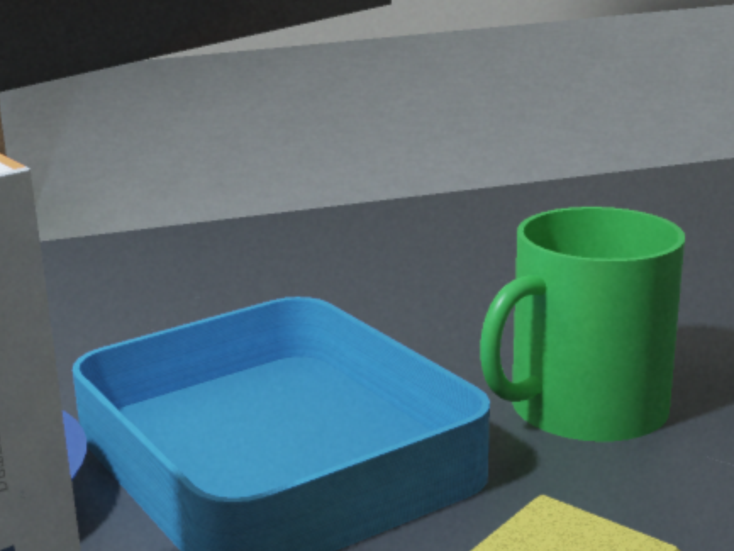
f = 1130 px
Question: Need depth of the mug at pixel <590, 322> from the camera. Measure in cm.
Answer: 57.7 cm

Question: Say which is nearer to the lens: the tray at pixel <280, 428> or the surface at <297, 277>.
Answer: the tray at pixel <280, 428>

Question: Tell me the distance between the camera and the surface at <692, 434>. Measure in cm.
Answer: 60.7 cm

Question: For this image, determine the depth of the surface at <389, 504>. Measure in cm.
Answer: 52.3 cm

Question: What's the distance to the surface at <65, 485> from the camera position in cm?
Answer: 38.2 cm

